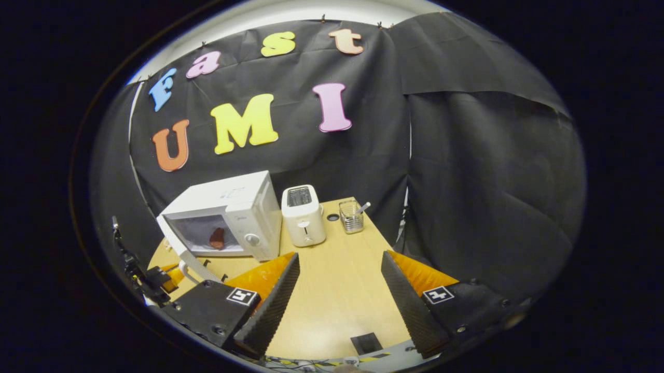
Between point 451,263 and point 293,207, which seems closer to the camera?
point 293,207

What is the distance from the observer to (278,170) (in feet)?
2.74

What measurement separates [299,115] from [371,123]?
1.304ft

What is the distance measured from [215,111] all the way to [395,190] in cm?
124.2

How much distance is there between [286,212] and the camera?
49.5 centimetres

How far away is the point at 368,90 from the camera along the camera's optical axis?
0.76 meters

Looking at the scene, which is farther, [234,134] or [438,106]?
[234,134]

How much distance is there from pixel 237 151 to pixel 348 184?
0.66m

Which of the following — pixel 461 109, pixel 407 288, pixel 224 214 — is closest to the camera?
pixel 407 288

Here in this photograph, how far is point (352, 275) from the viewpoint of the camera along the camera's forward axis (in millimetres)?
414

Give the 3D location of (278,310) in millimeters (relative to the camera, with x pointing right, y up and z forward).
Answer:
(-34, -84, 73)

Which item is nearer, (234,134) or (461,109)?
(461,109)

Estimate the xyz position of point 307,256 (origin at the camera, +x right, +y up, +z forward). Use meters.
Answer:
(-0.088, -0.250, 0.506)

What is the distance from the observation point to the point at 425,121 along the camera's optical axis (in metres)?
0.73

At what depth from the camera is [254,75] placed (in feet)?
1.96

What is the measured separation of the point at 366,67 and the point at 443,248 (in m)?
1.30

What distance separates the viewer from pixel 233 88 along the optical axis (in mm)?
600

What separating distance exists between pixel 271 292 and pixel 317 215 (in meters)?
0.44

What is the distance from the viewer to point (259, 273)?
0.319 ft

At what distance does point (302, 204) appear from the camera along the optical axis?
0.53 metres

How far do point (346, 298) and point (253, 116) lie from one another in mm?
941

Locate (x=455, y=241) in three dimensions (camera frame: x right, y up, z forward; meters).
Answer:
(0.672, -0.324, 0.698)

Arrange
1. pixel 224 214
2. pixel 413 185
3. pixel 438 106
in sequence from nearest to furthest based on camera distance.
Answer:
pixel 224 214
pixel 438 106
pixel 413 185
